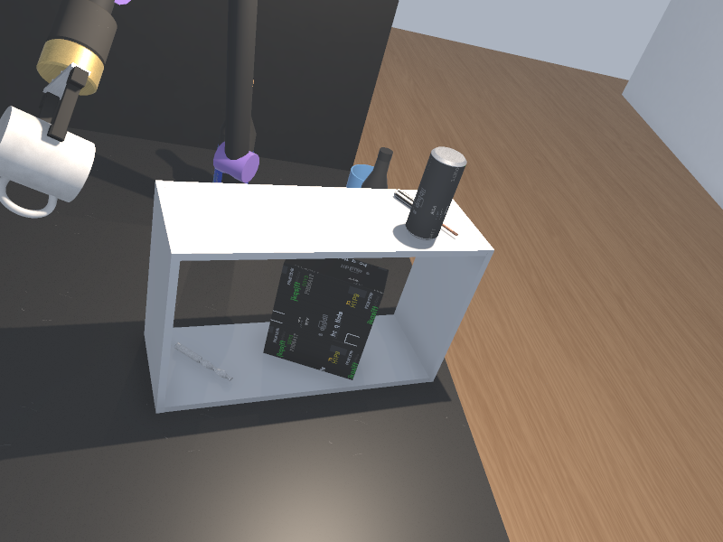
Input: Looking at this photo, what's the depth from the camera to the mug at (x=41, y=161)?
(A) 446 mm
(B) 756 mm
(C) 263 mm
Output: (B)
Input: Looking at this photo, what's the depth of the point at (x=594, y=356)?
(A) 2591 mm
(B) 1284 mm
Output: (A)
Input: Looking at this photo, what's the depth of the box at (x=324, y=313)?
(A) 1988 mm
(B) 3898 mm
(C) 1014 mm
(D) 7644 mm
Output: (C)
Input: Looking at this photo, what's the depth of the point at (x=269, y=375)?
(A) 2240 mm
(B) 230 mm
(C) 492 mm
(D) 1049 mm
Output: (D)
